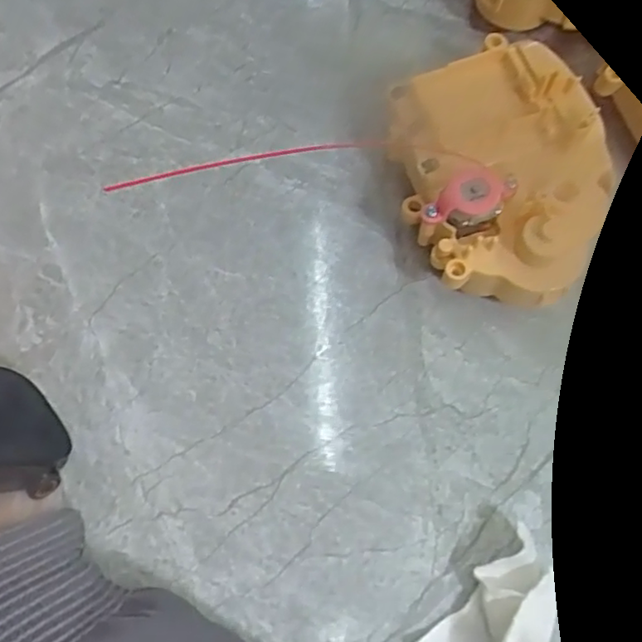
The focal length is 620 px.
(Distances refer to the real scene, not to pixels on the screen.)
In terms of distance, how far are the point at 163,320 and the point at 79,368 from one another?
35mm

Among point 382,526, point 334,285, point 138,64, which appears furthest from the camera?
point 138,64

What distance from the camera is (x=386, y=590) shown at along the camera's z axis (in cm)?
20.9

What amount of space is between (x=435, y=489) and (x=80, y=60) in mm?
227

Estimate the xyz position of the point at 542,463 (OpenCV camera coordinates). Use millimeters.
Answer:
(80, 51, 224)

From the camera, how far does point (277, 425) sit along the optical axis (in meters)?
0.223

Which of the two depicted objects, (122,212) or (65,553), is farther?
(122,212)

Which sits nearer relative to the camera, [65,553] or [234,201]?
[65,553]

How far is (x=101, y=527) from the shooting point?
211mm

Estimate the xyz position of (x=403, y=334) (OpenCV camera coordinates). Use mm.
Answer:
(31, 5, 237)

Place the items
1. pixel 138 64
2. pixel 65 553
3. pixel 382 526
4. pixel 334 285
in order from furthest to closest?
1. pixel 138 64
2. pixel 334 285
3. pixel 382 526
4. pixel 65 553

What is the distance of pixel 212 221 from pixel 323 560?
13.4 centimetres

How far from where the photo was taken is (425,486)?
220mm

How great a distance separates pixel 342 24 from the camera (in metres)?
0.280

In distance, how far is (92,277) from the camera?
0.781 ft

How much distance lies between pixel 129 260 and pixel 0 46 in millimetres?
117

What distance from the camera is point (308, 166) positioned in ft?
0.842

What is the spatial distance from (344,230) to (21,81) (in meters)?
0.151

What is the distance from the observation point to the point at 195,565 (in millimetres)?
209

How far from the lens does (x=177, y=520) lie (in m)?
0.213

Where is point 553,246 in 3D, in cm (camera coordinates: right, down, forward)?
(7.8, -2.5, 21.0)

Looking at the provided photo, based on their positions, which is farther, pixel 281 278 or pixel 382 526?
pixel 281 278

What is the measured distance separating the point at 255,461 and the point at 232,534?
1.00 inches
